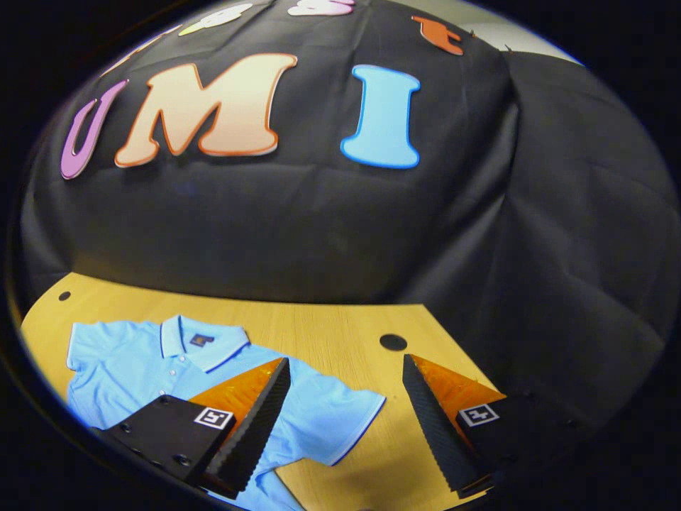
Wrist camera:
Is the camera closer to pixel (401,287) than to pixel (291,277)?
Nope
Please compare pixel (503,200) and the cloth wall at (290,228) and say which is nearer to the camera.
In the comparison between pixel (503,200) and the cloth wall at (290,228), the closer to the camera is the cloth wall at (290,228).
Estimate depth: the table at (333,326). Use meters.
In this image, the depth of the table at (333,326) is roughly 0.415 m.
what depth is pixel (331,224) at
Use meters.
Pixel (331,224) is at a depth of 0.436 m.
